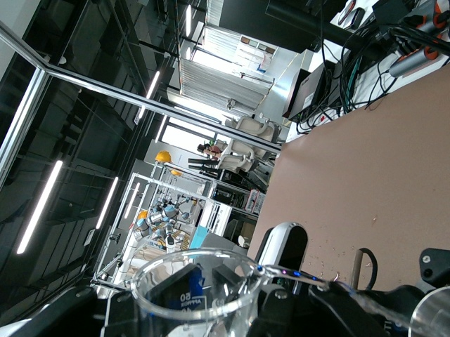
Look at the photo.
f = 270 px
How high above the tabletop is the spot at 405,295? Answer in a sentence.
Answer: It's 18.7 centimetres up.
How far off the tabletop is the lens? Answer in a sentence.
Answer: It's 35.2 centimetres up.
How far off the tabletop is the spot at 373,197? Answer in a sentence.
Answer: It's 0.0 centimetres up.
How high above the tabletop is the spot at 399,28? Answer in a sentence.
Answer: Its height is 8.1 centimetres.
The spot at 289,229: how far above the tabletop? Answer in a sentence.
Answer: Its height is 26.2 centimetres.
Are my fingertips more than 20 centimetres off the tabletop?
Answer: yes
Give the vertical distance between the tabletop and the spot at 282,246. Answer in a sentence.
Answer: It's 26.6 centimetres up.
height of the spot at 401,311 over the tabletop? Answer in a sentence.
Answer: It's 19.3 centimetres up.
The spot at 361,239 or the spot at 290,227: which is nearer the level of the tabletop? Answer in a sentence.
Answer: The spot at 361,239 is lower.
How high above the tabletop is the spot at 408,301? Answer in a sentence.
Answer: Its height is 18.9 centimetres.
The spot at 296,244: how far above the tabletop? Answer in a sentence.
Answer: It's 25.3 centimetres up.
